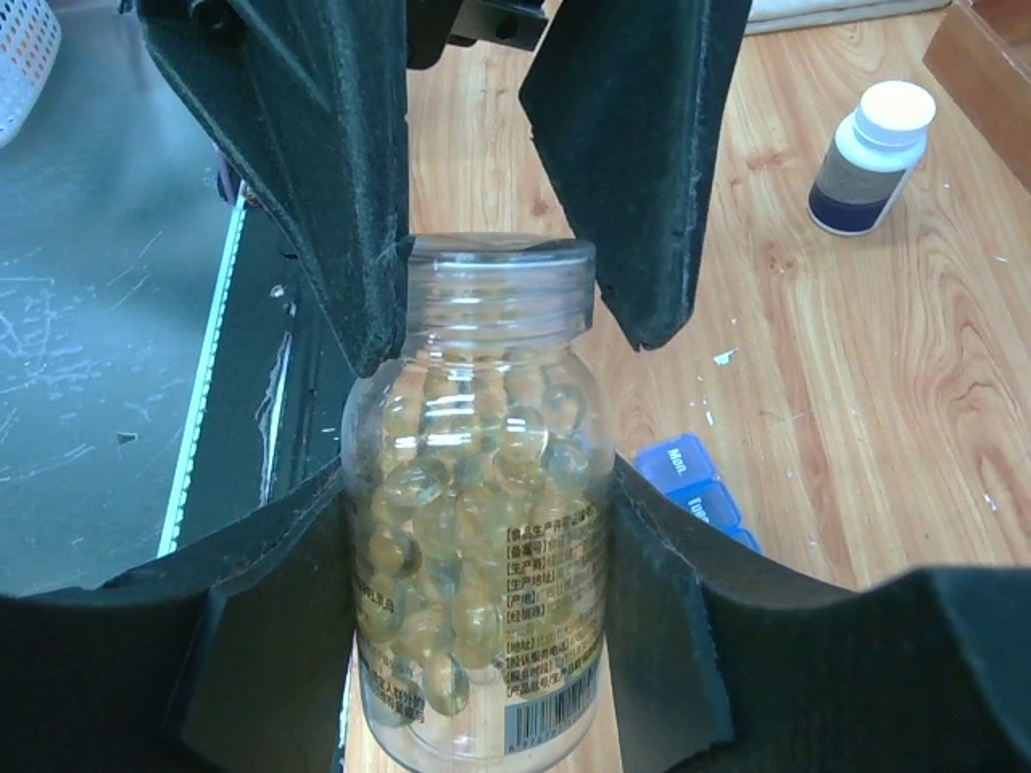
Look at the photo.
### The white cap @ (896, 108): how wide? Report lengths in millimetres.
About 39 millimetres

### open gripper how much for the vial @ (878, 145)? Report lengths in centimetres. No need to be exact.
About 5 centimetres

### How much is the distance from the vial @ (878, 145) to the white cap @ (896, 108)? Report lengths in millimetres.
About 20 millimetres

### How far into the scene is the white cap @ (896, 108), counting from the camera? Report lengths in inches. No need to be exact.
About 14 inches

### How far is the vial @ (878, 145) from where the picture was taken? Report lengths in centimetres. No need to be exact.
About 36 centimetres

